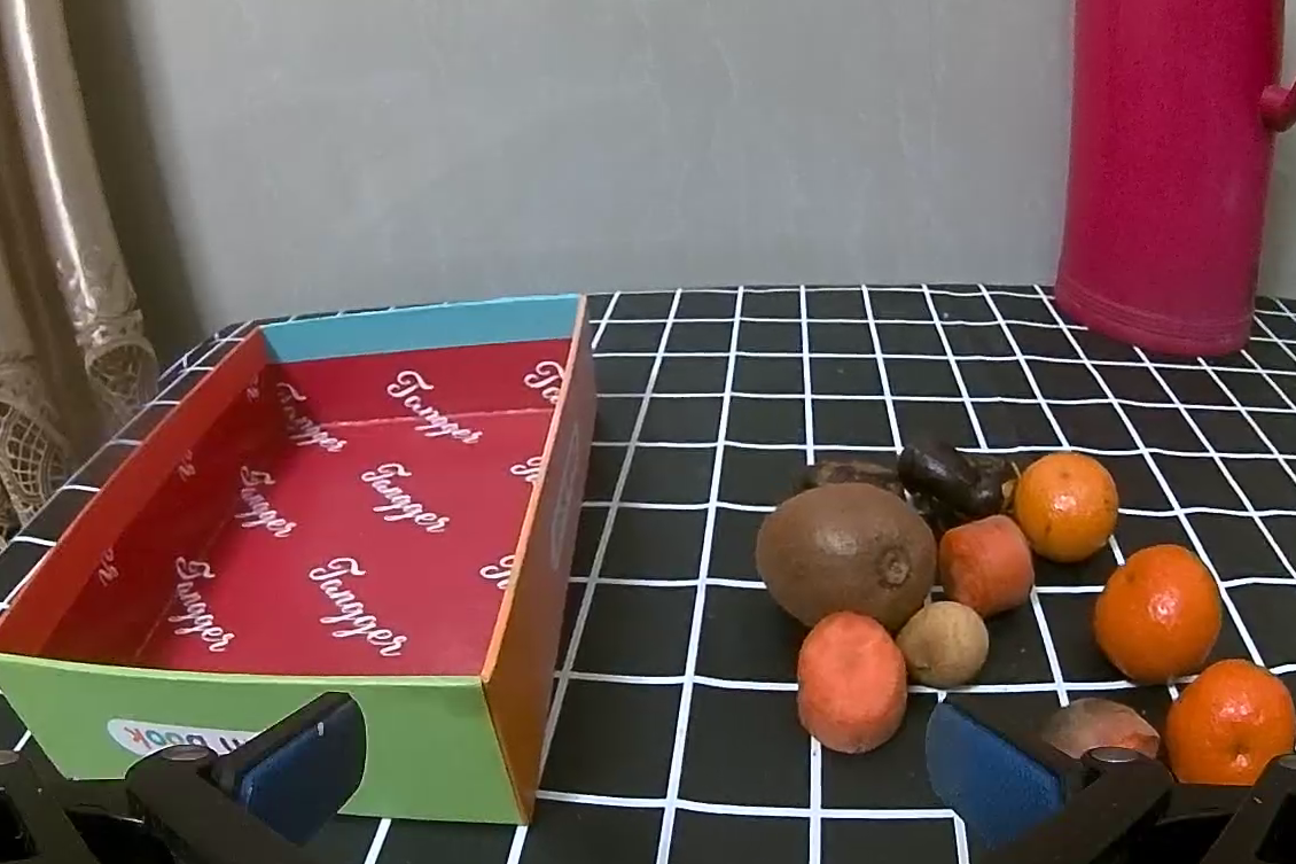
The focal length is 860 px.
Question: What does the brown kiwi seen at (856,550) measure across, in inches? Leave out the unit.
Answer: 1.5

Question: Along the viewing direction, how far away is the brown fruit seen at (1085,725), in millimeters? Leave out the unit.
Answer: 194

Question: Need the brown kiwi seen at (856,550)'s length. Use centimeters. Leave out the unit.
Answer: 5.4

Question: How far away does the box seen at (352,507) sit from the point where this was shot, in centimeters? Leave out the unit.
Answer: 34.5

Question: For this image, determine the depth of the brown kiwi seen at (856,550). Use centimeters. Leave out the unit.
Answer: 23.3

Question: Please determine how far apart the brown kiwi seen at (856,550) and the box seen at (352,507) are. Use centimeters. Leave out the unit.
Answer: 21.4

